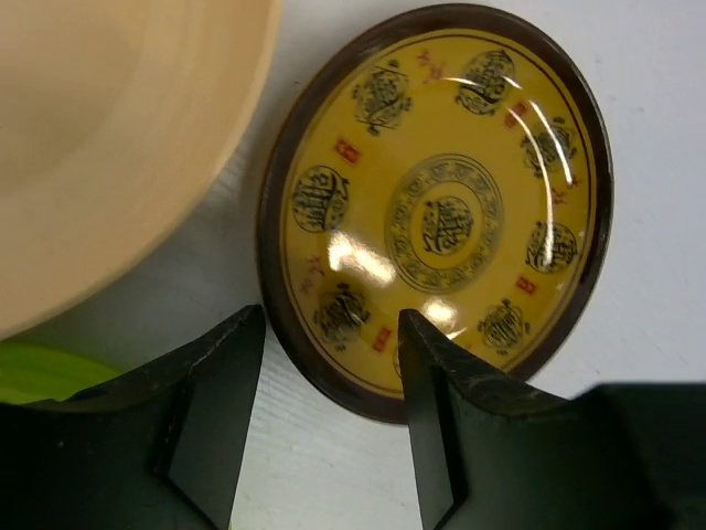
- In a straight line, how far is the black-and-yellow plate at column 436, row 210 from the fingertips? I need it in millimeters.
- 58 mm
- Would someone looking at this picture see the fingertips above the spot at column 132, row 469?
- yes
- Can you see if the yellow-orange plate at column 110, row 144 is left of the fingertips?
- yes
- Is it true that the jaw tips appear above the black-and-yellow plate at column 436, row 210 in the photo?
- no
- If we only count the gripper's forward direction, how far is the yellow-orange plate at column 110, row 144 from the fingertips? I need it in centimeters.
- 1.7 cm
